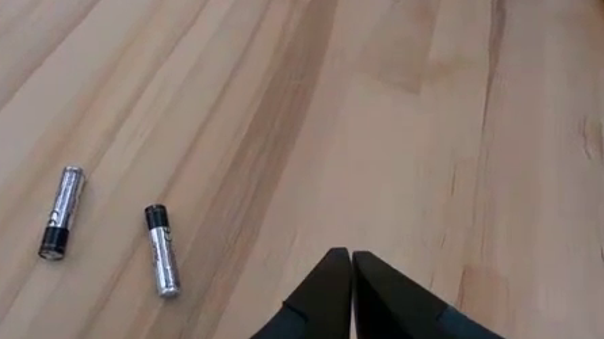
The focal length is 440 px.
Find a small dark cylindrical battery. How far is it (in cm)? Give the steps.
Position in the image: (53, 247)
Edge pixels: (50, 259), (76, 167)
Span in pixels = √((76 − 50)² + (259 − 167)²) = 96 px
Real span ≈ 4.5 cm
Distance from the camera = focal length × real span ÷ span in pixels = 440 × 4.5 ÷ 96 = 20.6 cm
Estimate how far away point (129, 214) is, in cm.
21.1
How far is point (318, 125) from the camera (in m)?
0.262
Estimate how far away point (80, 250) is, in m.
0.198
